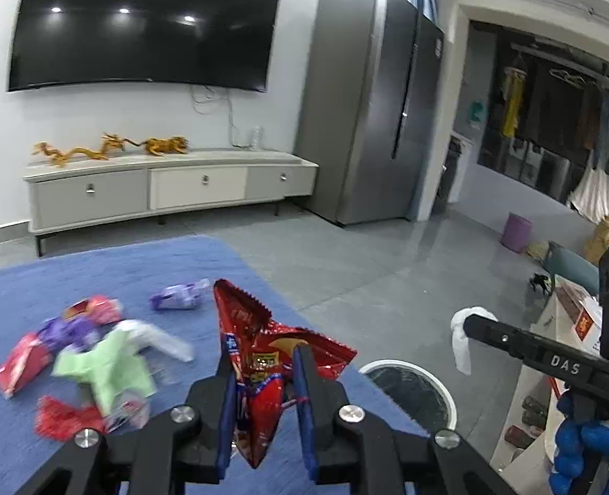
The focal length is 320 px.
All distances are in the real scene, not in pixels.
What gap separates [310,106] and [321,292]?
1.46m

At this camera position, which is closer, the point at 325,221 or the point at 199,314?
the point at 199,314

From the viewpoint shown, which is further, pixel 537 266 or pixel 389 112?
pixel 537 266

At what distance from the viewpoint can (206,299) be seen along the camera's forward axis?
0.42 metres

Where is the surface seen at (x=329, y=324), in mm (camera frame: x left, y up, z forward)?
(-101, -294, 1206)

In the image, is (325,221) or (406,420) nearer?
(406,420)

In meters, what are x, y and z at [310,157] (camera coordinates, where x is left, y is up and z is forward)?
(-0.054, 0.661, 2.278)

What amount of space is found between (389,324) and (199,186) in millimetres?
1209

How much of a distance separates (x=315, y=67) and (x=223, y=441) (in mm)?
2427

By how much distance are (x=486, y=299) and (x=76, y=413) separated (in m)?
2.03

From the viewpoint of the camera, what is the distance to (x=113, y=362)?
0.23 m

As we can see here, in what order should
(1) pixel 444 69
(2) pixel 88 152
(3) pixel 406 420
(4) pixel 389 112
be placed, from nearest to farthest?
1. (3) pixel 406 420
2. (2) pixel 88 152
3. (4) pixel 389 112
4. (1) pixel 444 69

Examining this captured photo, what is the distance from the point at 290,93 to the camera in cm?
214.6

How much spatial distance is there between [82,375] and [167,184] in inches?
58.01

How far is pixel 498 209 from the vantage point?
3.37 meters

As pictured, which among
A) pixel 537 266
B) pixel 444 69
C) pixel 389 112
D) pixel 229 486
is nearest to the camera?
pixel 229 486

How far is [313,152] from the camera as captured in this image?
88.76 inches

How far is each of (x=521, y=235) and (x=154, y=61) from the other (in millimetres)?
3544

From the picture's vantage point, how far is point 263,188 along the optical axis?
198.8 cm

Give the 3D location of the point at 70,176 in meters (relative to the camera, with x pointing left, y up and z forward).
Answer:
(1.044, 0.348, 1.136)

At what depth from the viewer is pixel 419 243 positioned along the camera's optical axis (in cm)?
234.3

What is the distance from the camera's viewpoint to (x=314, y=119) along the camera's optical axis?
2.19m

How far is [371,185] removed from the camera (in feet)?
7.33
